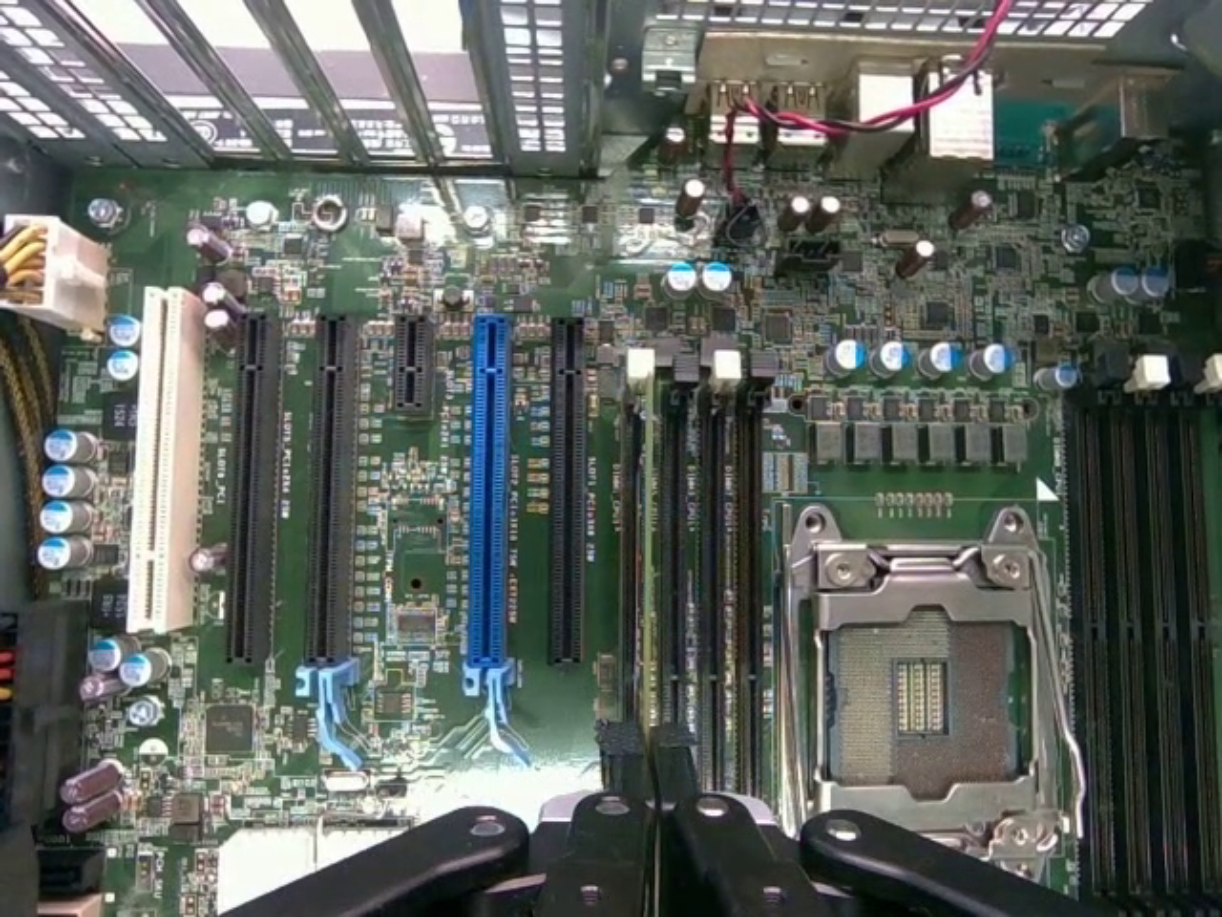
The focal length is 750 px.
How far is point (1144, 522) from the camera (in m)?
0.209
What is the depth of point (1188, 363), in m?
0.199
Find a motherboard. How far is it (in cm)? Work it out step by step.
Position in the image: (451, 476)
Edges: (42, 546), (1067, 524)
Size in the image = sqrt((1067 - 42)^2 + (546 - 524)^2) = 1025 px
Actual size ≈ 27.4 cm
Depth = focal length * actual size / size in the image = 750 * 27.4 / 1025 = 20.0 cm
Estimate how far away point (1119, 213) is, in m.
0.219
